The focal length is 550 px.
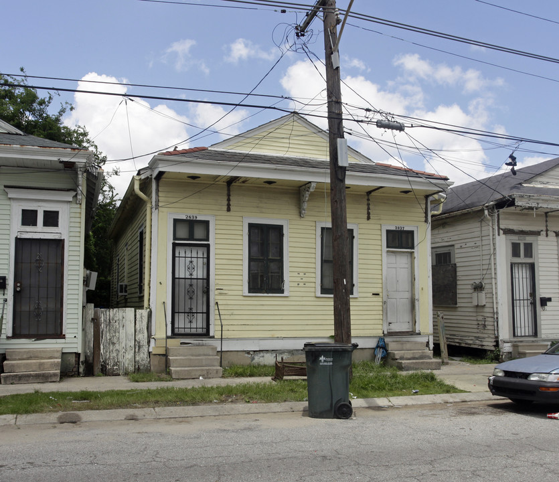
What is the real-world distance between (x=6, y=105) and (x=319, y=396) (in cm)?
2266

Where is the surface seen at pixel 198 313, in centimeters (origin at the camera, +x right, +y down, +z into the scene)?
(-184, 165, 1258)

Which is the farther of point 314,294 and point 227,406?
point 314,294

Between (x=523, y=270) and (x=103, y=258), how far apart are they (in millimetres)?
19823

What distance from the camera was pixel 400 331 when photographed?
47.0 feet

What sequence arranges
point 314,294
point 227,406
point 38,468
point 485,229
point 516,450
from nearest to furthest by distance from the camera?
point 38,468
point 516,450
point 227,406
point 314,294
point 485,229

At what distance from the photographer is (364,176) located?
1309cm

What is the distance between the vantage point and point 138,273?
14469 mm

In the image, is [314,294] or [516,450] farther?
[314,294]

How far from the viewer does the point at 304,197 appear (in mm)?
13242

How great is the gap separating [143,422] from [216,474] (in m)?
3.02

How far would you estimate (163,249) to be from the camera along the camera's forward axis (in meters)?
12.3

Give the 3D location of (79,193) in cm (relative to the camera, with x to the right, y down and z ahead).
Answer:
(-418, -100, 1155)

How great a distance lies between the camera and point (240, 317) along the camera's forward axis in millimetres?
12758

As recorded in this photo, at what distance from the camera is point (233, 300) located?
1275cm

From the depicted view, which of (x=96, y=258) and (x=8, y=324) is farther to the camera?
(x=96, y=258)

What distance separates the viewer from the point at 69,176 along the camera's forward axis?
38.0 ft

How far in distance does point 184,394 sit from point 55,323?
3.79 metres

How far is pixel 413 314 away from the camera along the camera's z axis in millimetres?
14430

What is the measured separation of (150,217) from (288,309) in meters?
3.87

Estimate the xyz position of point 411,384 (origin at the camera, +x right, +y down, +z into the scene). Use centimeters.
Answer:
(258, 281, 1083)

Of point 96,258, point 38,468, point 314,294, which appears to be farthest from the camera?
point 96,258

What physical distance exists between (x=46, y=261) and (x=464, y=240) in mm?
11625
